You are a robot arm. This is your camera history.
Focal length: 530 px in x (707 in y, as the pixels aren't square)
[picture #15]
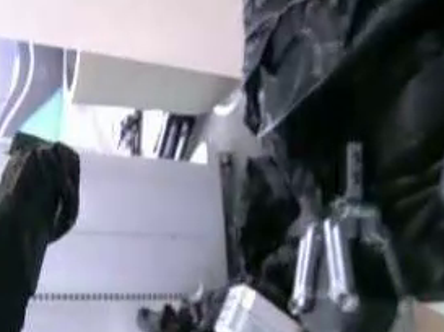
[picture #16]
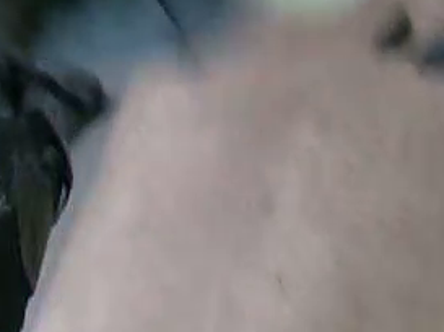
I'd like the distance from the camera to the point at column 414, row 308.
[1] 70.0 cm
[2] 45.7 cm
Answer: 2
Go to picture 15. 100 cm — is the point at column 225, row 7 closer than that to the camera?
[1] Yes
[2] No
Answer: 1
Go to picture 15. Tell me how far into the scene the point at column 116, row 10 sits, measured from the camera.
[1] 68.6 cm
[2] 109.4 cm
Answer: 1
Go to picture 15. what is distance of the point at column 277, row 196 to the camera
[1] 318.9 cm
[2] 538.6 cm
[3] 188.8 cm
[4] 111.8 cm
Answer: 4
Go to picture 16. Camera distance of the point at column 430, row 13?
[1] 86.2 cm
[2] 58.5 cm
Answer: 2
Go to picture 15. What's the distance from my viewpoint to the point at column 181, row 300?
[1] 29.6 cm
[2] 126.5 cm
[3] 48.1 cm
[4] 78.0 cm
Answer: 2
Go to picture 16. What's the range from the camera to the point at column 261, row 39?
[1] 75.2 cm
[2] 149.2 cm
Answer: 1
